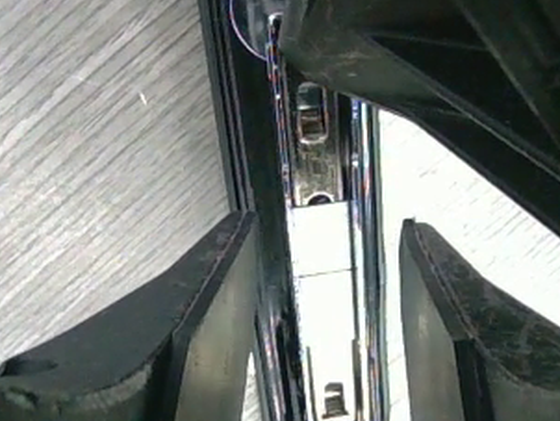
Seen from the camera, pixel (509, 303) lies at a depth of 97 mm.
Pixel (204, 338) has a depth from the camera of 99 mm.
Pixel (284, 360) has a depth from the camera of 197 mm.
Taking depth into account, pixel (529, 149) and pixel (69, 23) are 126 mm apart.
